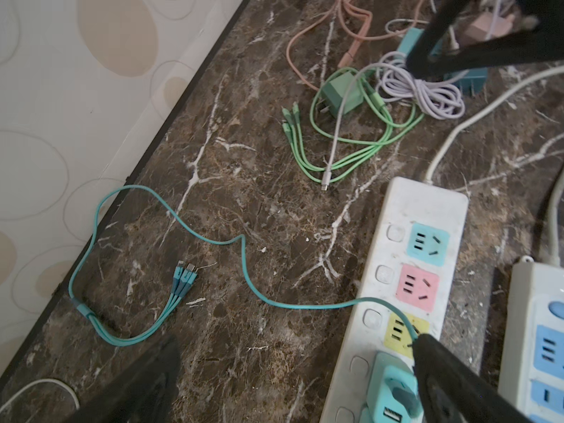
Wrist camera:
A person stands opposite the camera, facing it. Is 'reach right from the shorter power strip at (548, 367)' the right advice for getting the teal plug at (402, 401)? Yes
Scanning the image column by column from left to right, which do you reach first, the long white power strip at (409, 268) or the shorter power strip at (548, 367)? The long white power strip
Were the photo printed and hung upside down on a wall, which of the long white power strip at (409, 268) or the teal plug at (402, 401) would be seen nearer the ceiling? The teal plug
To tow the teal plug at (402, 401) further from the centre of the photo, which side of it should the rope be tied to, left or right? Right
